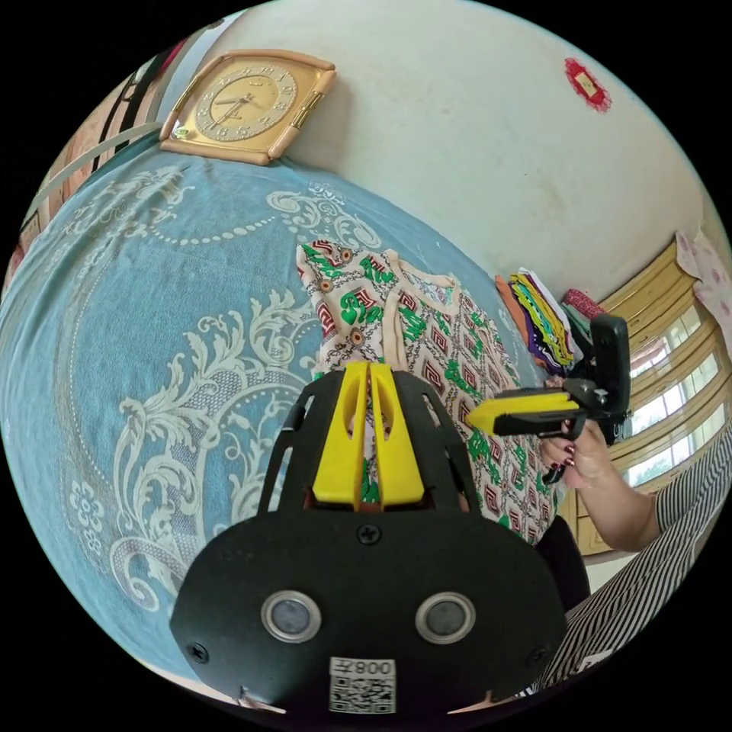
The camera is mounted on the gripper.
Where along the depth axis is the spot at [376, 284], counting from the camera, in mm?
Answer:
Looks like 342 mm.
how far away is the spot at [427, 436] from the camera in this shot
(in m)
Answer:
Roughly 0.080 m.
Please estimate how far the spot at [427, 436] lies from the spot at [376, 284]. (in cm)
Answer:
About 31.3 cm apart.
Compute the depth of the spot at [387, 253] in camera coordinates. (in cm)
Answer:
Around 39.8 cm.
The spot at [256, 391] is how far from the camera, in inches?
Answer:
It's about 7.3 in away.
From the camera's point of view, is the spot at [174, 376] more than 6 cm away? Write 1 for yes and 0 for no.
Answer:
1
